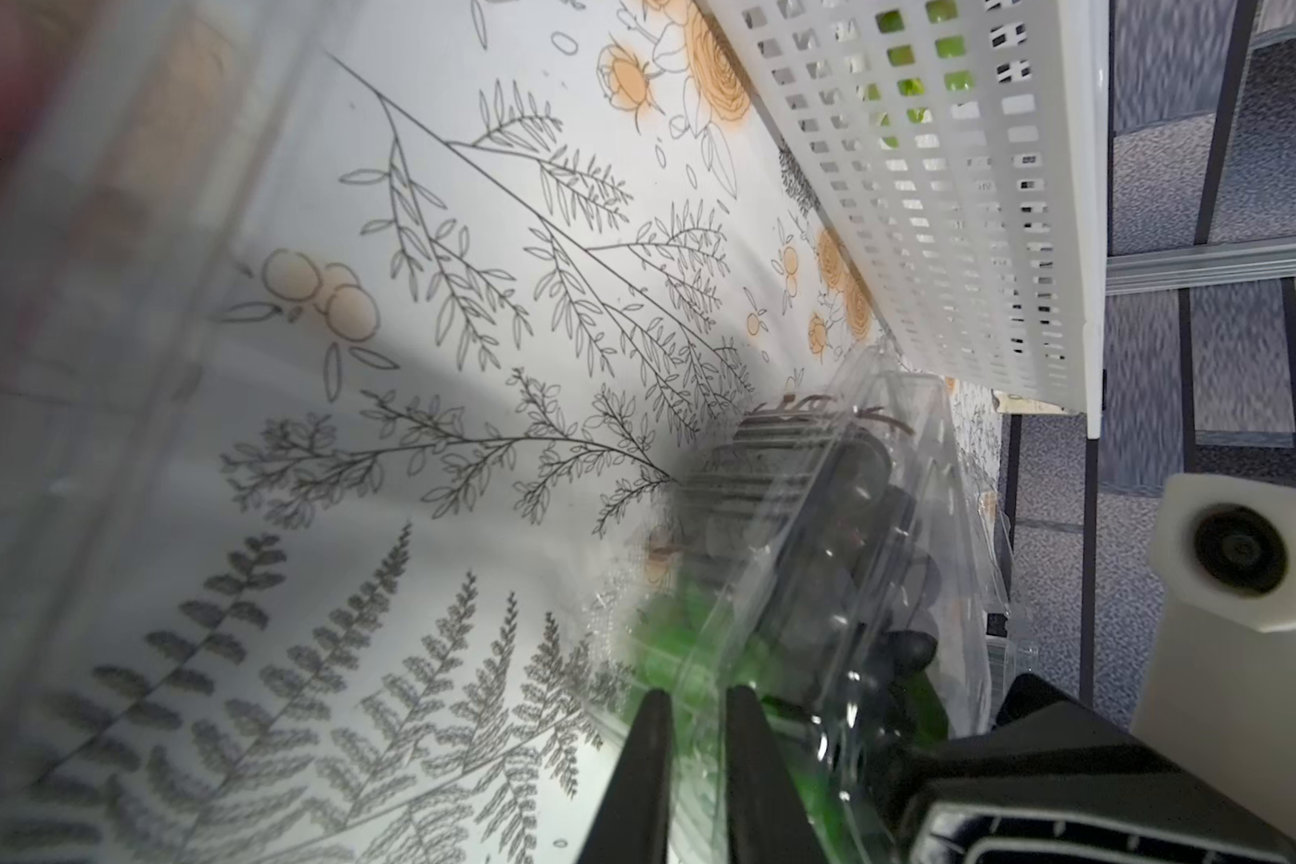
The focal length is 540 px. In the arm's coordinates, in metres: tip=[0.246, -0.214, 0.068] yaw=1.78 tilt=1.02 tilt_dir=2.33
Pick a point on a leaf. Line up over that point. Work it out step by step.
Leaf: at (247, 312)
Spot straight below the gripper: (508, 635)
Offset right in the picture ≈ -0.047 m
Offset up in the picture ≈ 0.065 m
Picture right, in the arm's axes = (cos(yaw), sin(yaw)) = (cos(1.78), sin(1.78)) = (-0.208, 0.978)
Picture up, in the arm's axes = (-sin(yaw), cos(yaw)) = (-0.978, -0.208)
Move = offset right × picture right + offset up × picture up = -0.047 × (-0.208, 0.978) + 0.065 × (-0.978, -0.208) = (-0.054, -0.059) m
New position = tip + move = (0.246, -0.214) + (-0.054, -0.059) = (0.192, -0.273) m
Distance to move = √((-0.054)² + (-0.059)²) = 0.080 m
Lined up to begin with (within 0.02 m)? 0.080 ≥ 0.02, so no
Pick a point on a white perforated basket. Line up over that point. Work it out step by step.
White perforated basket: at (936, 109)
Spot straight below the gripper: (508, 635)
Offset right in the picture ≈ 0.100 m
Offset up in the picture ≈ 0.133 m
Picture right, in the arm's axes = (cos(yaw), sin(yaw)) = (cos(1.78), sin(1.78)) = (-0.208, 0.978)
Picture up, in the arm's axes = (-sin(yaw), cos(yaw)) = (-0.978, -0.208)
Move = offset right × picture right + offset up × picture up = 0.100 × (-0.208, 0.978) + 0.133 × (-0.978, -0.208) = (-0.151, 0.070) m
New position = tip + move = (0.246, -0.214) + (-0.151, 0.070) = (0.095, -0.144) m
Distance to move = √((-0.151)² + 0.070²) = 0.166 m
Lined up to begin with (within 0.02 m)? 0.166 ≥ 0.02, so no
